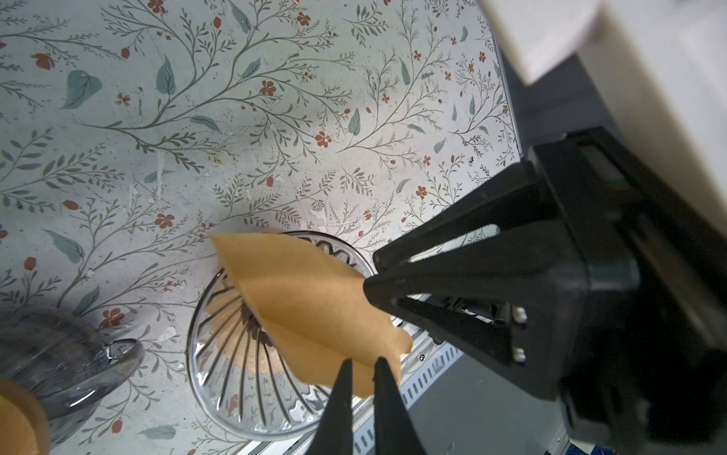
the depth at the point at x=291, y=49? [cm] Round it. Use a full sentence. Looking through the camera, the point at x=291, y=49 is about 29 cm away.
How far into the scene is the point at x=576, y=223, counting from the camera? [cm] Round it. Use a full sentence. The z-distance from the camera to the point at x=576, y=223 is 7 cm.
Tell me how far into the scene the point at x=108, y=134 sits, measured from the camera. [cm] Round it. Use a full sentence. Measured from the camera, the point at x=108, y=134 is 22 cm away.
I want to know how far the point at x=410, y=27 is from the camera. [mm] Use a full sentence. Seen from the camera, the point at x=410, y=27 lies at a depth of 365 mm.
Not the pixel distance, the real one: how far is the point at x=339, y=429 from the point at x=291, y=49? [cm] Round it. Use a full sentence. The actual distance between the point at x=339, y=429 and the point at x=291, y=49 is close to 33 cm.
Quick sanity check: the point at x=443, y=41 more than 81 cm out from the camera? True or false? false
